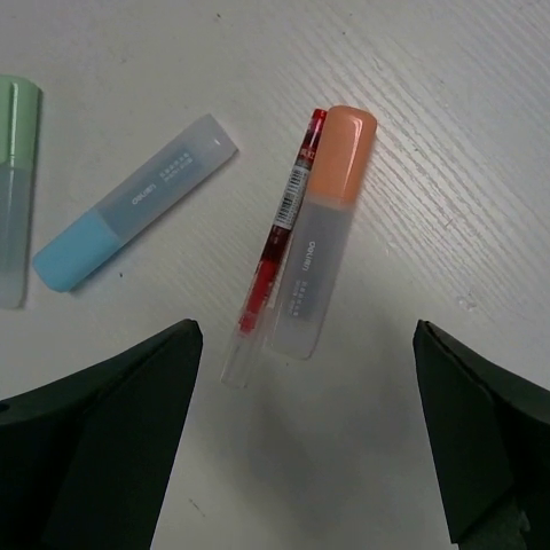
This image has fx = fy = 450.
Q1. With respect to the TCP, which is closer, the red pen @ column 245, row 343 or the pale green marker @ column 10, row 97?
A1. red pen

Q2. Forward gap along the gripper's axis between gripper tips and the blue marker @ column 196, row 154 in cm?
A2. 9.9

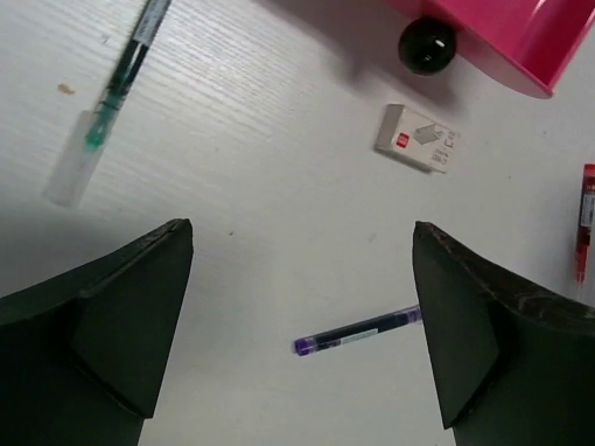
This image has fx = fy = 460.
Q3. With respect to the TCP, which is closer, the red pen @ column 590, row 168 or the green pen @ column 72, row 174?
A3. green pen

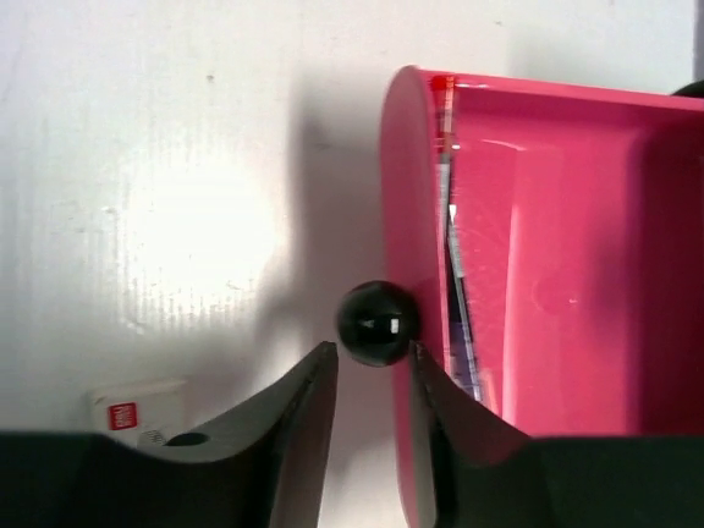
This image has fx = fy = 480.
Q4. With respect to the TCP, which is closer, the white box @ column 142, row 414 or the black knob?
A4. black knob

